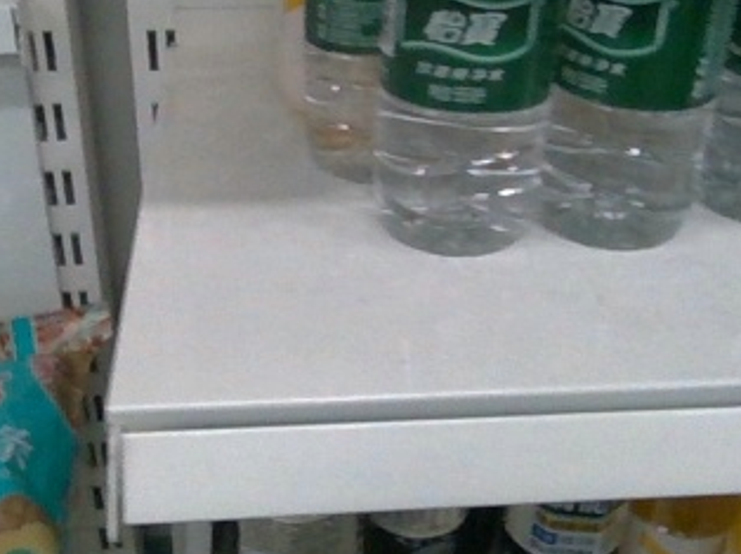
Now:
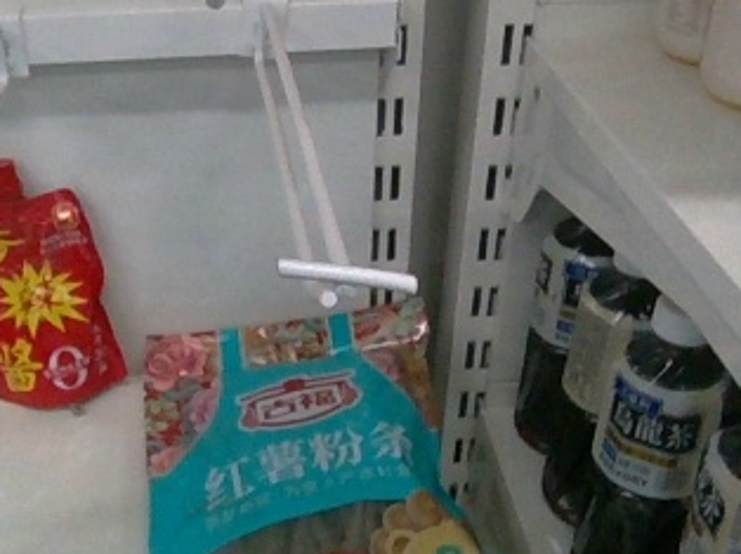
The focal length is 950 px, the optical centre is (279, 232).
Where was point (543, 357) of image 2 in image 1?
hidden
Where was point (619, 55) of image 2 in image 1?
[245, 62]
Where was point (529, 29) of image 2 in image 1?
[172, 34]
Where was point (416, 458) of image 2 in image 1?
[35, 462]
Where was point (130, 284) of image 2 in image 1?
out of view
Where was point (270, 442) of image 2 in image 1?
out of view
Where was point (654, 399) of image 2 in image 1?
hidden
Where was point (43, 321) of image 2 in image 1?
out of view
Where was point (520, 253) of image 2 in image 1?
hidden
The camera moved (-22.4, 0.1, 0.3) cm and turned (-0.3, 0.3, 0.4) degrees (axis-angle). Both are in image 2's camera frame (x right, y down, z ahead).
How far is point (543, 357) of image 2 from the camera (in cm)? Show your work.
In image 1: hidden, so can't triangulate
Depth by eye ≈ 64.5 cm
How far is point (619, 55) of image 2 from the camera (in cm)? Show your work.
In image 1: (245, 62)
Lens distortion: small
Corrected for the turn = (245, 62) rotated by (0.3, -0.3, -0.4) degrees = (239, 57)
Parallax in x = 239 - 619 = -380 px
Pixels from centre = 239 - 279 = -40 px
Depth = (focal length · move right - pixels from centre · move ahead) / parallax = (950 · (-22.4) - (-40) · 0.3) / (-380) = (-21280 - (-12)) / (-380) = -21268 / (-380) = 56.0 cm
